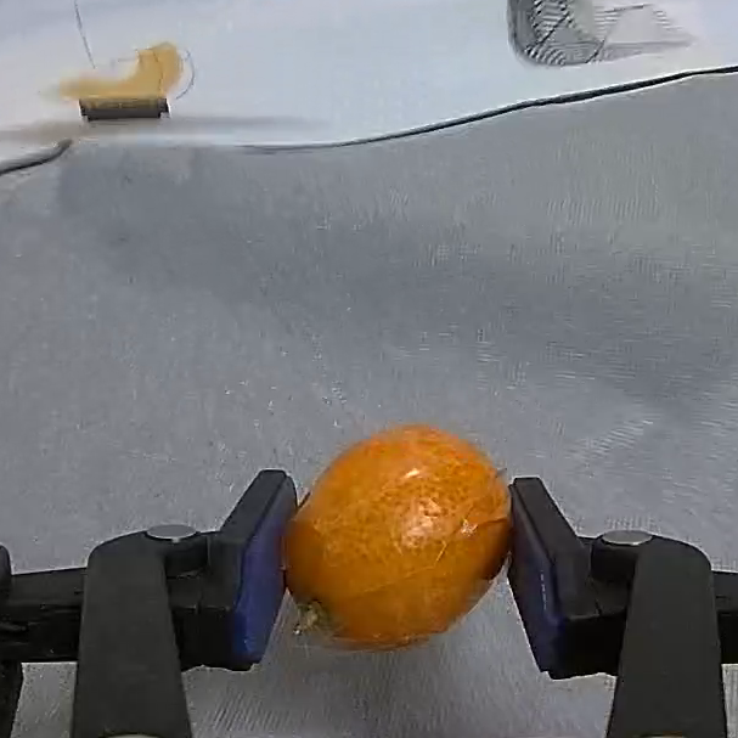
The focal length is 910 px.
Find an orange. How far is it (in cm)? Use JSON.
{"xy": [399, 539], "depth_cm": 11.5}
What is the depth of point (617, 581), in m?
0.10
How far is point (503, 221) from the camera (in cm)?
28.9
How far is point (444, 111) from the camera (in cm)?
38.1
